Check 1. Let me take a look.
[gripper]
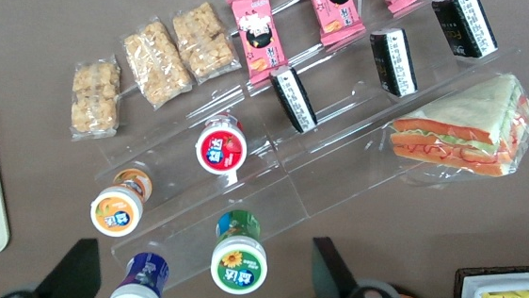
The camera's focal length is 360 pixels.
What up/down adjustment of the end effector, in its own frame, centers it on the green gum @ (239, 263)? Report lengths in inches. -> down 4.4 inches
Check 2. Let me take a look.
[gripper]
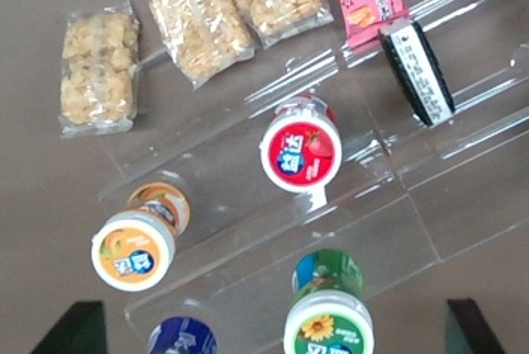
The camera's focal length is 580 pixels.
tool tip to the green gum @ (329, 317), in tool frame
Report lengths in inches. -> right 0.6 inches, then down 3.8 inches, then forward 7.1 inches
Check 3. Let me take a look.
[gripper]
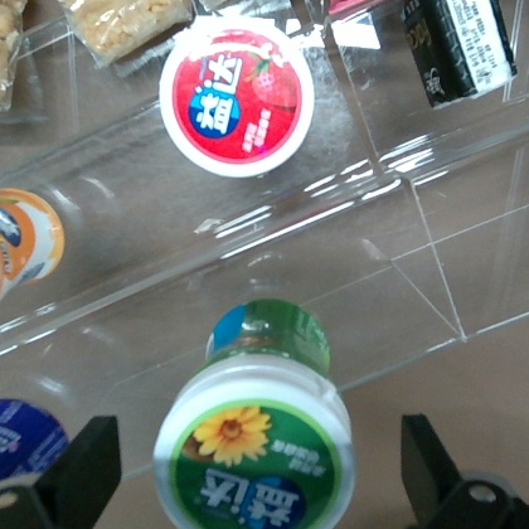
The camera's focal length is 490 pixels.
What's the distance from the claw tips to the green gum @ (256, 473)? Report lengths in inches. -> 1.1 inches
